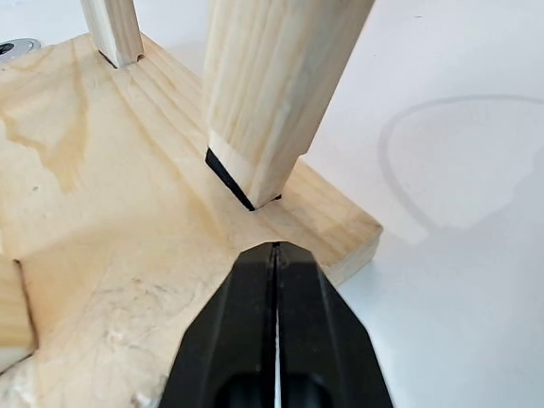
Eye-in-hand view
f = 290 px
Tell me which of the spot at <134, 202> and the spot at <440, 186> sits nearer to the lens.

The spot at <134, 202>.

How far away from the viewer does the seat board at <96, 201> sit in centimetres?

12.7 centimetres.

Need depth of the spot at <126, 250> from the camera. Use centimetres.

10.9 centimetres.

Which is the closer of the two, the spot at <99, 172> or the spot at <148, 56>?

The spot at <99, 172>.

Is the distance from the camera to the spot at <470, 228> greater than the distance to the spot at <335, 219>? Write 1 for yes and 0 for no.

1

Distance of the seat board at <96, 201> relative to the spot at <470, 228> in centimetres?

17.4 centimetres.

